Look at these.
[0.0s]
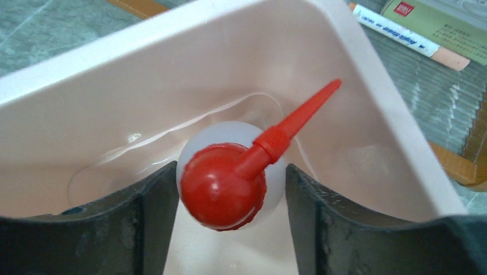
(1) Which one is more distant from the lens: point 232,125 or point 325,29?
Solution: point 232,125
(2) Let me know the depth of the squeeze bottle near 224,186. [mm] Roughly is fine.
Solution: 88
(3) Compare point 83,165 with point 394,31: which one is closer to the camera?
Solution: point 83,165
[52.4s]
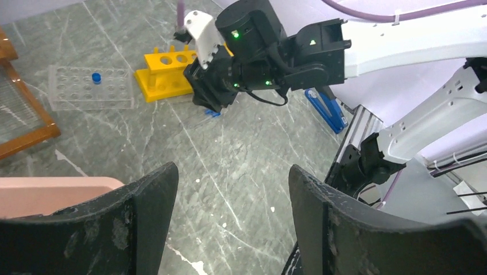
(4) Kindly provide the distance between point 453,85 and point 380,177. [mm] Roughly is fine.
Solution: 216
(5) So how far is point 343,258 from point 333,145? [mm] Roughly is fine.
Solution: 620
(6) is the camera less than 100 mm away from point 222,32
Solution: Nope
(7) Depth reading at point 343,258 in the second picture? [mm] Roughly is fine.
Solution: 68
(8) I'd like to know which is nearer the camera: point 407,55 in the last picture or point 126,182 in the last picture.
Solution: point 407,55 in the last picture
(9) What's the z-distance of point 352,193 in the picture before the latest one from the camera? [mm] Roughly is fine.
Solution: 152
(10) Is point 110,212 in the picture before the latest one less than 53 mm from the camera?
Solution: Nope
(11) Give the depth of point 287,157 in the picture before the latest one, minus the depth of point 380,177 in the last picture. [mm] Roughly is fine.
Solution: -289
